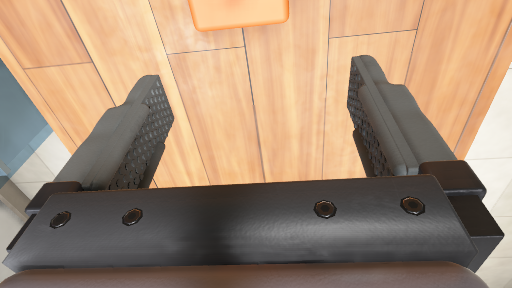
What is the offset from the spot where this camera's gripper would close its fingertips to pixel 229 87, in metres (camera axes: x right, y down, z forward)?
(-0.050, -0.079, 0.398)

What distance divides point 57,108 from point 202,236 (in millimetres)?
677

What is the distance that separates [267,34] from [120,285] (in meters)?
0.476

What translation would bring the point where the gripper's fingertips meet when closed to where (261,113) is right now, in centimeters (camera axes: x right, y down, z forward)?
(1.2, -3.3, 43.4)

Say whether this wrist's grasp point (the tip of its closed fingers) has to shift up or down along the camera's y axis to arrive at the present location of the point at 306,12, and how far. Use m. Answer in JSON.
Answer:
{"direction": "up", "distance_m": 0.178}

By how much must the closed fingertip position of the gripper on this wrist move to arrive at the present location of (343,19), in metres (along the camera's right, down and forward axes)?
(0.139, -0.169, 0.308)

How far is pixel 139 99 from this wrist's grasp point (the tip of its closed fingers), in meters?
0.057

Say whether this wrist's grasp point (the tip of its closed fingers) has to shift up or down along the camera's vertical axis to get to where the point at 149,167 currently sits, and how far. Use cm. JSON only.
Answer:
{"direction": "down", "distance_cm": 3.9}

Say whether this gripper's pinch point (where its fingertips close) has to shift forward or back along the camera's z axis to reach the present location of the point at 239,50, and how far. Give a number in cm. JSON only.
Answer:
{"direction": "forward", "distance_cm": 34.9}

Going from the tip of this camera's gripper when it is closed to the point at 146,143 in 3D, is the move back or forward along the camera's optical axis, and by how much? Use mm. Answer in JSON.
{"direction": "back", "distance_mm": 23}

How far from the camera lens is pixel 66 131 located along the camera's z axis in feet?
2.095

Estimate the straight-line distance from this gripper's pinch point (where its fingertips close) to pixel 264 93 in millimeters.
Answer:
409

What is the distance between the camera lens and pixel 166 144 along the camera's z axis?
651mm

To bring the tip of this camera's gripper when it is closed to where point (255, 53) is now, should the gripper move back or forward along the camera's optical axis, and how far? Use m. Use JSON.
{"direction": "forward", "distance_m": 0.351}

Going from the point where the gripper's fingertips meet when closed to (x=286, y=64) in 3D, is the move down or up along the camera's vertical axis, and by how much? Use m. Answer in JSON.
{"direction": "up", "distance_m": 0.113}

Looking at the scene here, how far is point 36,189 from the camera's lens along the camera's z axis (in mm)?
2104

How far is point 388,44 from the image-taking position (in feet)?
1.582

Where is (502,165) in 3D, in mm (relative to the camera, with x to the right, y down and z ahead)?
(1494, 130, 1754)

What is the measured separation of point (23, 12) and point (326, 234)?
619mm

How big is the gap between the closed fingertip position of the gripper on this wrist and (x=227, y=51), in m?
0.378
